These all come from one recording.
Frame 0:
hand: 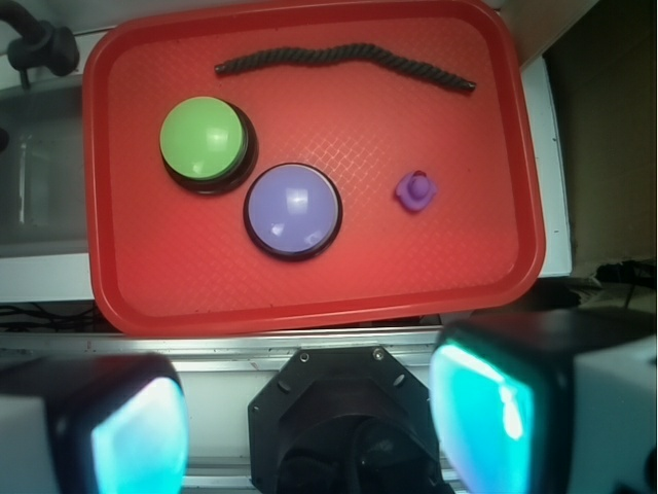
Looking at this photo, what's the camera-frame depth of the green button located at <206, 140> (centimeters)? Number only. 28.2
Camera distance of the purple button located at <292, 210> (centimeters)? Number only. 28.3
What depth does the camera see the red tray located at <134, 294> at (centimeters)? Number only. 30.8
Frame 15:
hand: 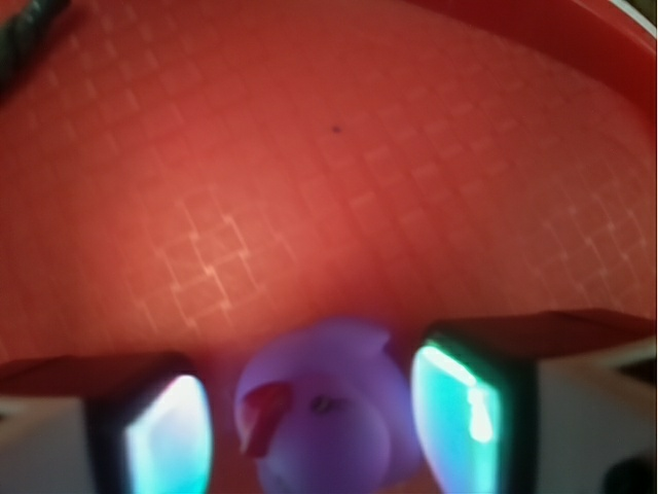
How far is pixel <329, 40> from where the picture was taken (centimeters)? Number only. 8.3
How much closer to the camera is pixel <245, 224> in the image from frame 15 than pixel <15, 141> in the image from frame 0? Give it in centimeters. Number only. 24.2
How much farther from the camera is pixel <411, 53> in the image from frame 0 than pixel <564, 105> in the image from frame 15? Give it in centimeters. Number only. 23.9
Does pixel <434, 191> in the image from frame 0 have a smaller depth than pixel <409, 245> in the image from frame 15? no
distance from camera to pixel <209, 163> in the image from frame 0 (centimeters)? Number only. 28.4
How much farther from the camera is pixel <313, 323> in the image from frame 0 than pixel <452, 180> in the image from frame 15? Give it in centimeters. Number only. 22.0
